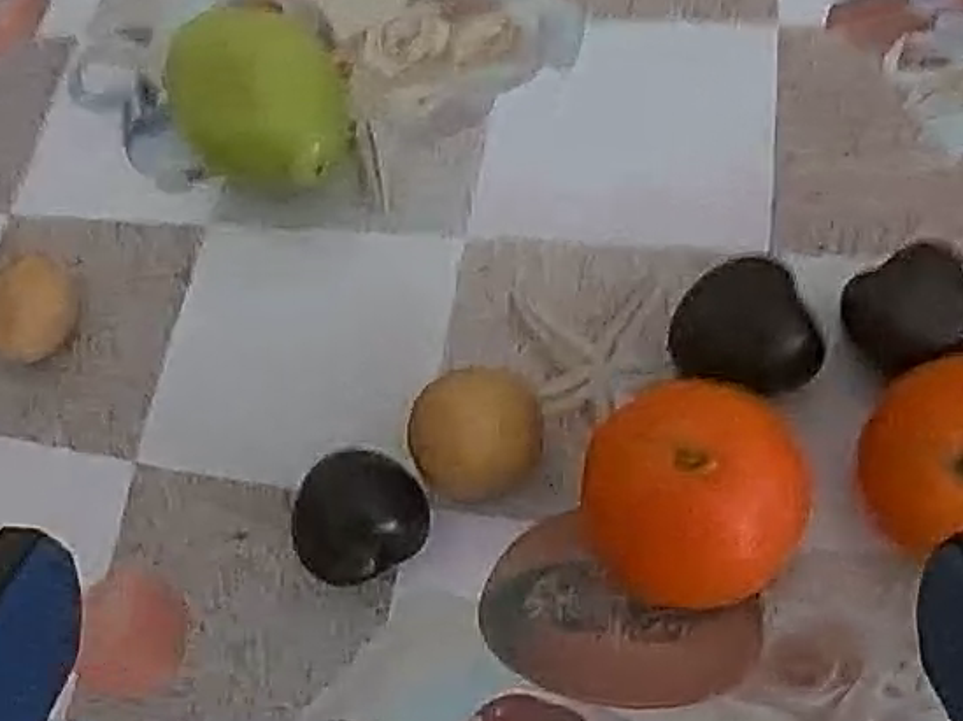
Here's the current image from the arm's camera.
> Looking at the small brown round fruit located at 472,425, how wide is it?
about 2.5 cm
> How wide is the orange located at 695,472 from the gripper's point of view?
about 3.8 cm
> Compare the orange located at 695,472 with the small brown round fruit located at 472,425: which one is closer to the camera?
the orange
